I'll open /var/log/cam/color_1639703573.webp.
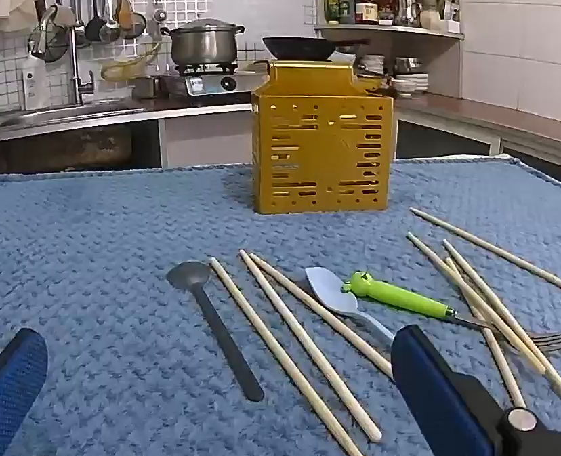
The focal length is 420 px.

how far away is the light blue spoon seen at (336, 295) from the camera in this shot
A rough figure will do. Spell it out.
thirty-one centimetres
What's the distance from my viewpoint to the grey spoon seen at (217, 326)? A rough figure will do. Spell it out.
twenty-eight centimetres
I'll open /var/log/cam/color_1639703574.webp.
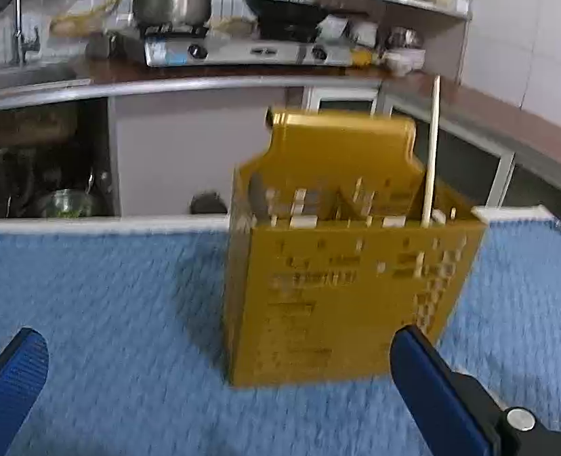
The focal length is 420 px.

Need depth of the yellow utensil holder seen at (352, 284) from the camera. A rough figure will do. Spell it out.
twenty-four centimetres
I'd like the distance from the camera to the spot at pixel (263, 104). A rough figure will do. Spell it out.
one hundred twenty-four centimetres
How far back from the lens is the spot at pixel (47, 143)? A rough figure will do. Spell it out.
ninety-seven centimetres
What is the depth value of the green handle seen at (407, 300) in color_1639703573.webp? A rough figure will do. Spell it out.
thirty centimetres
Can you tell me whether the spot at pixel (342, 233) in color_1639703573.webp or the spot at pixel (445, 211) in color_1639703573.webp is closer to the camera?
the spot at pixel (342, 233) in color_1639703573.webp
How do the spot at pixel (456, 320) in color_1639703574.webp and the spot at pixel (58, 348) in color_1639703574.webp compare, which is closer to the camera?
the spot at pixel (58, 348) in color_1639703574.webp
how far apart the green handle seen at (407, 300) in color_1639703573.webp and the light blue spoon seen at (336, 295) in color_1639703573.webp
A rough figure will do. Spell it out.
five centimetres
